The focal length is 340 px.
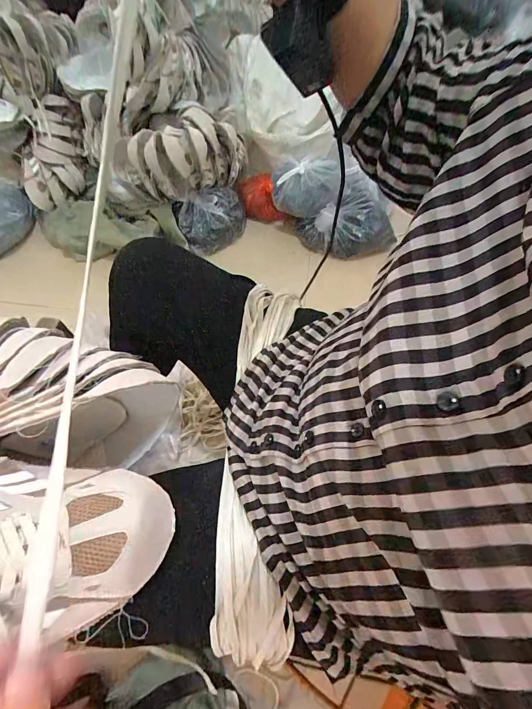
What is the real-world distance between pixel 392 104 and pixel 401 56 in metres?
0.034

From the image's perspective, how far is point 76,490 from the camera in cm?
30.5

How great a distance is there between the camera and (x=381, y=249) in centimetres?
107.0

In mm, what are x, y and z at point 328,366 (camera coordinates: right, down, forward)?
(56, 10, 303)

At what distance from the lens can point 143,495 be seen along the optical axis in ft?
0.997

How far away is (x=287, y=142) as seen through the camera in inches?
41.72

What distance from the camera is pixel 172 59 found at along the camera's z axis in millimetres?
924

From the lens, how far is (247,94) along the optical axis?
1.078m

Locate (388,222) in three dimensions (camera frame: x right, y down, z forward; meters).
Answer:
(0.385, -0.414, 1.063)

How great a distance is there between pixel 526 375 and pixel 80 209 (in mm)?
1377

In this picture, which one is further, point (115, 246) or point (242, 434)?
point (115, 246)

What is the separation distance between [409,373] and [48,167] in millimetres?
1335

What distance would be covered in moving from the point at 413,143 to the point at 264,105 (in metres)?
0.979

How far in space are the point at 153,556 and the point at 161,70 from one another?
113.8 cm

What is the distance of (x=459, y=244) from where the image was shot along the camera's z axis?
0.220 meters

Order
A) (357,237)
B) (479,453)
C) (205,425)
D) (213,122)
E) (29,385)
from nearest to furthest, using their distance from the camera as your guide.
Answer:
(479,453)
(29,385)
(205,425)
(213,122)
(357,237)

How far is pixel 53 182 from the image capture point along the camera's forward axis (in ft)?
3.625

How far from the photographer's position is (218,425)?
0.832 m

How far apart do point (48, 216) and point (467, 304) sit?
132.8 cm

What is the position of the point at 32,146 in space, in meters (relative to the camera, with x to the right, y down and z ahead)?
(-0.737, -0.657, 1.066)

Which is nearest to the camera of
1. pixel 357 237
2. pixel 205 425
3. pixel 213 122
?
pixel 205 425

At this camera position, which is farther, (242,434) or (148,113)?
(148,113)

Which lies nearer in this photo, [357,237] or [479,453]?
[479,453]
